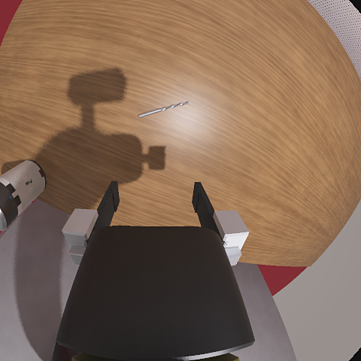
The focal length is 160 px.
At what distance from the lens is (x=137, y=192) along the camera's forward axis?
0.816 ft

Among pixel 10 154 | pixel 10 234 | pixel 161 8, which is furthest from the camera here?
pixel 10 234

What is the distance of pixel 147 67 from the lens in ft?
0.57

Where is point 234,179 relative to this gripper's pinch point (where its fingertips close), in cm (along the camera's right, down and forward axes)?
(11.1, -1.1, 13.2)

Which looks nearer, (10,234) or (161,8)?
(161,8)

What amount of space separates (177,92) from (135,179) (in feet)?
0.46

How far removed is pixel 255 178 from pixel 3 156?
1.584 feet

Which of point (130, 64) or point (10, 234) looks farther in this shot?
point (10, 234)

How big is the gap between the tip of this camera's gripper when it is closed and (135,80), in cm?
15.2

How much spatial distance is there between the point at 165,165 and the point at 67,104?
0.17 m

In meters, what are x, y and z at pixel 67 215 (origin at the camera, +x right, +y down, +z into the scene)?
(-0.458, 0.146, 0.540)

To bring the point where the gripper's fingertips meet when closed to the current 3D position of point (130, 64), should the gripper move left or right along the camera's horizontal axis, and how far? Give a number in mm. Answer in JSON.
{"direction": "left", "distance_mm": 40}

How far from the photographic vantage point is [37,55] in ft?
0.41

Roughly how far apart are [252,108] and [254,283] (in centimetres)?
88.8

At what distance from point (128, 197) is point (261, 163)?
232 mm

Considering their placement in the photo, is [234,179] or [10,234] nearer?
[234,179]

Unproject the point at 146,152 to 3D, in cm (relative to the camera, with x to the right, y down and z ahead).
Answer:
(-4.7, -4.0, 22.3)

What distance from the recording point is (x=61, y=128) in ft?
0.61

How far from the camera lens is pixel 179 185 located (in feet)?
0.83

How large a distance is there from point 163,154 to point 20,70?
288 mm

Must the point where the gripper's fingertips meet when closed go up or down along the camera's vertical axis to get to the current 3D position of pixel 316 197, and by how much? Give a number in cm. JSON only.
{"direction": "down", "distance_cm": 3.4}

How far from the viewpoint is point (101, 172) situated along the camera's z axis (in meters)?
0.23

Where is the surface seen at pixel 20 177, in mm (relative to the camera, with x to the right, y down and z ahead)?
(-225, -5, 151)

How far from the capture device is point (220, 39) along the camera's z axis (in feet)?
0.54

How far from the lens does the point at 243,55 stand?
17.8 cm

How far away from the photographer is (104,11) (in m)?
0.12

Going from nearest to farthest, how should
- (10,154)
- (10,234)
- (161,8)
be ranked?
(161,8), (10,154), (10,234)
